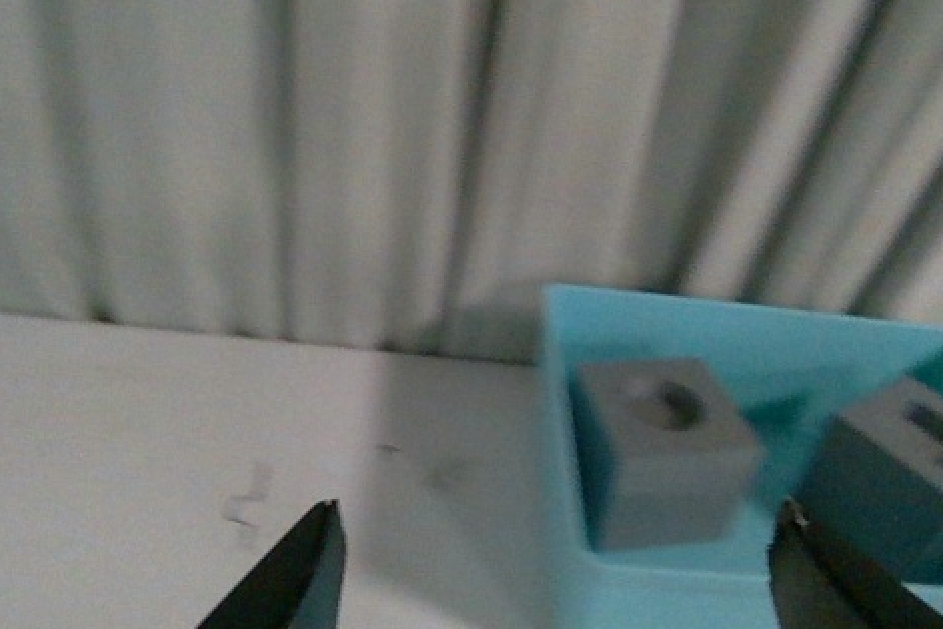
Sideways distance, fingertips to the gray cube at x=671, y=457, in m? Roughly is fine.
Answer:
0.11 metres to the right
how far ahead along the gripper direction is the gray cube at x=671, y=457
Use m. Roughly is fine.
Answer:
~0.28 metres
